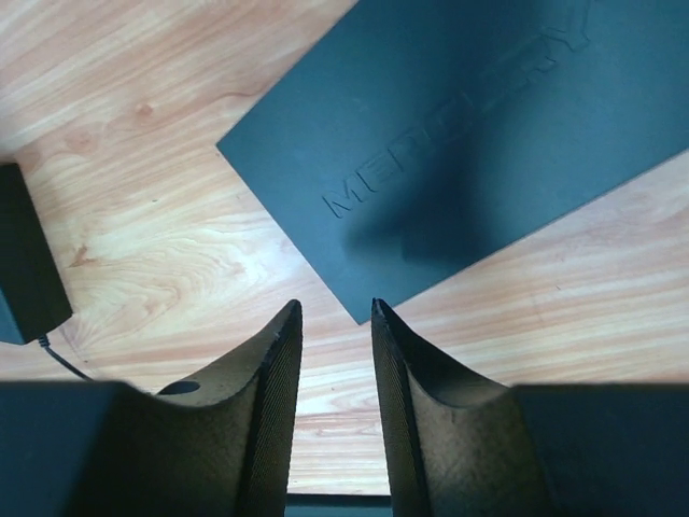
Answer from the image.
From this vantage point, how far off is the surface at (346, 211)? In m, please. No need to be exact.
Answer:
~0.17 meters
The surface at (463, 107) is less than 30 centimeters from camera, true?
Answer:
yes
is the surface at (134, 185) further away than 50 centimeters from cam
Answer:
no
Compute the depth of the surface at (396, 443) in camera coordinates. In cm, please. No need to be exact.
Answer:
~9 centimeters
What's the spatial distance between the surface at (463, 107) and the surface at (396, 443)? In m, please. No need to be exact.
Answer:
~0.11 meters
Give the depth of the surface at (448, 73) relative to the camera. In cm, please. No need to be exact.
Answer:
~13 centimeters
